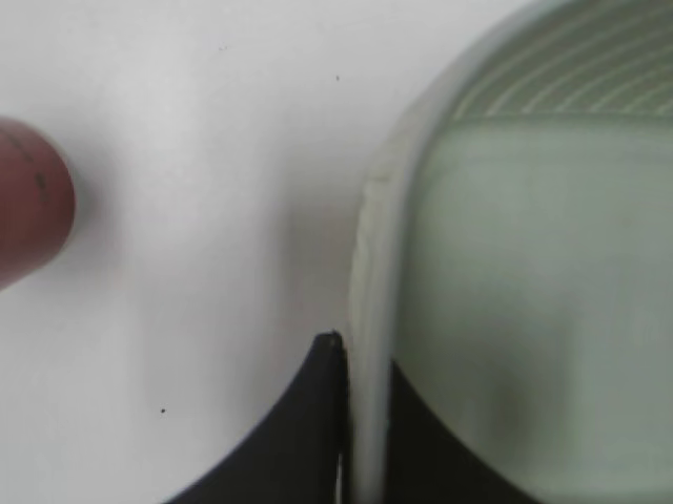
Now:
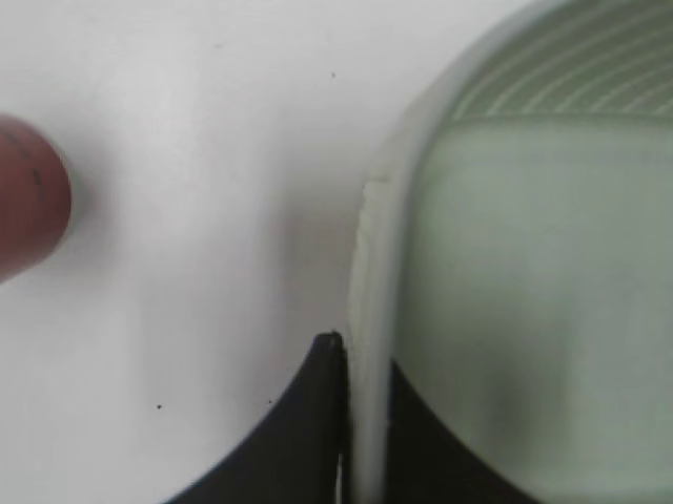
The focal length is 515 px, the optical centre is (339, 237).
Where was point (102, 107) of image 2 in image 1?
[105, 111]
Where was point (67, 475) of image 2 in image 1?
[71, 479]
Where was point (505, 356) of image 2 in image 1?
[509, 357]
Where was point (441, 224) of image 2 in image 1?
[443, 225]
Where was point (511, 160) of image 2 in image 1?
[513, 160]
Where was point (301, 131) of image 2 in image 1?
[303, 133]
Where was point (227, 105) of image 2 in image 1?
[229, 108]
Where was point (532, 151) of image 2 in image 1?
[534, 152]
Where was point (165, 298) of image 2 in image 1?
[168, 301]
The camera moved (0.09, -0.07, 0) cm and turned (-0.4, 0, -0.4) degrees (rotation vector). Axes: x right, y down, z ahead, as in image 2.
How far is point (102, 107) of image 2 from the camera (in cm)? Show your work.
Match in image 1: (105, 111)
Lens distortion: small
Corrected for the turn = (105, 111) rotated by (0.4, 0, 0.4) degrees = (105, 106)
Shift in x = 105 - 102 = 3 px, too small to triangulate
Estimated depth ≈ 18.3 cm
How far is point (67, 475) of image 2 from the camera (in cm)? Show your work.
Match in image 1: (71, 479)
Lens distortion: small
Corrected for the turn = (71, 479) rotated by (0.4, 0, 0.4) degrees = (70, 473)
Shift in x = 70 - 67 = 3 px, too small to triangulate
Estimated depth ≈ 20.3 cm
